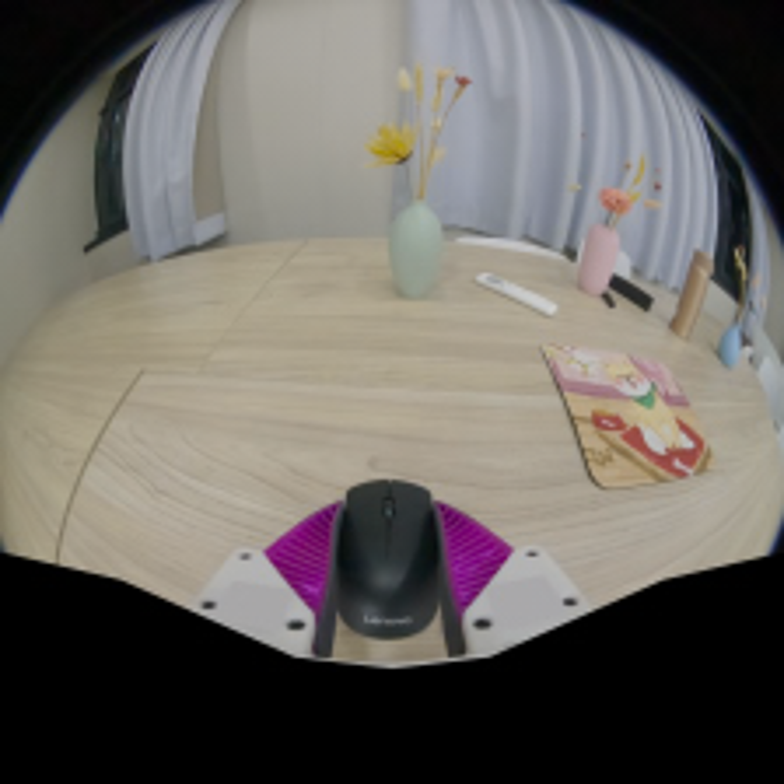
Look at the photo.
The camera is 19.8 centimetres above the table.
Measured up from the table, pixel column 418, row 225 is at 11.0 centimetres.
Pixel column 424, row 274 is 4.3 centimetres above the table.
